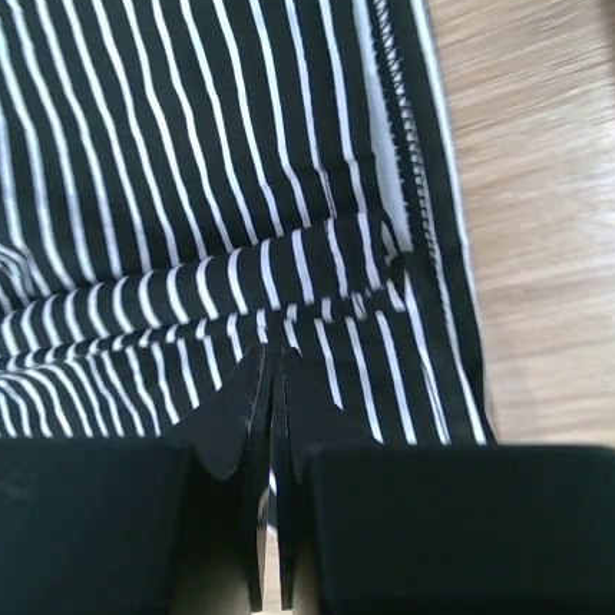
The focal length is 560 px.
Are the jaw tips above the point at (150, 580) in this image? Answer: Yes.
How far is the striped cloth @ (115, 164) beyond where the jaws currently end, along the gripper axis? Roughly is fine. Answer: Along the gripper's pointing direction, the striped cloth @ (115, 164) lies ahead of the fingertips by 0.07 metres.
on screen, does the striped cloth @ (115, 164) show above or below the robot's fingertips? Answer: In the image, the striped cloth @ (115, 164) is above the robot's fingertips.
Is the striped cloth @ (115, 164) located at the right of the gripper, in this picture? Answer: No
